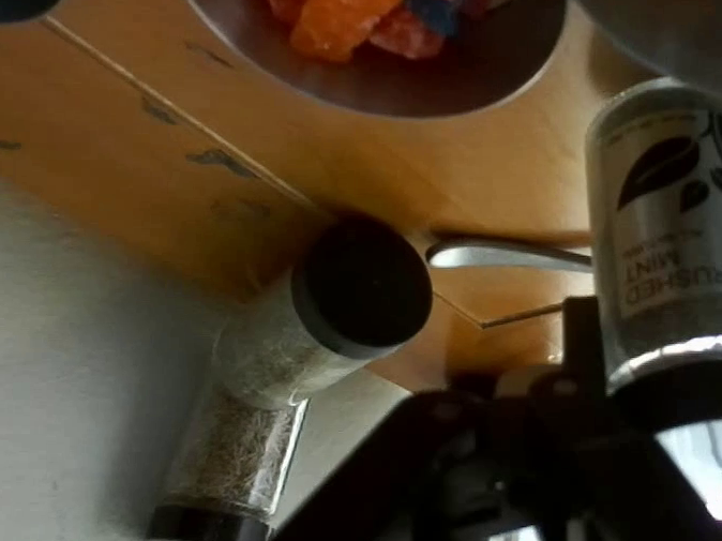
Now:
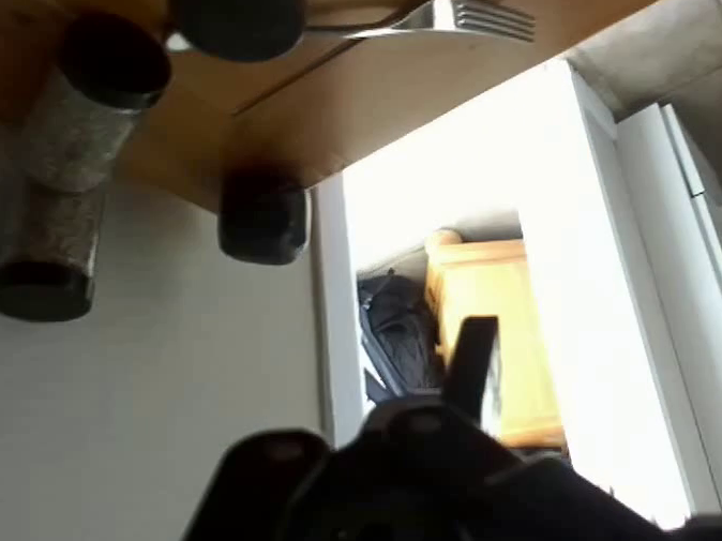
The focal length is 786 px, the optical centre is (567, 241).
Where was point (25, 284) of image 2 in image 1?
[181, 539]
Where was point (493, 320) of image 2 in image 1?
moved
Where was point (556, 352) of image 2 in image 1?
hidden
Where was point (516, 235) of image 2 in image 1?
hidden
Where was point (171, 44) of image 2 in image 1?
[440, 260]
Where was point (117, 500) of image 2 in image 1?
out of view
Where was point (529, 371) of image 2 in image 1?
hidden
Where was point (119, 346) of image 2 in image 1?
out of view
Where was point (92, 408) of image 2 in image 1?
out of view
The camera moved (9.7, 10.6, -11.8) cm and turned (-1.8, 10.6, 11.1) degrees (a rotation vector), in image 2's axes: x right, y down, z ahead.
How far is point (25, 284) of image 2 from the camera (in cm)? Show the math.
In image 1: (181, 539)
Lens distortion: small
With the camera's turn undone = (181, 539) rotated by (1.8, -10.6, -11.1) degrees = (61, 632)
Parallax in y = 632 − 284 = 348 px
Pixels from centre = 632 − 241 = 391 px
Depth = (focal length × move down − pixels from centre × move ahead) ÷ parallax = (786 × 10.6 − 391 × (-11.8)) ÷ 348 = (8331.6 − (-4613.8)) ÷ 348 = 12945.4 ÷ 348 = 37.2 cm
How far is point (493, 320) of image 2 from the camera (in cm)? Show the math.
In image 1: it moved, so can't triangulate
Estimated depth ≈ 15.3 cm
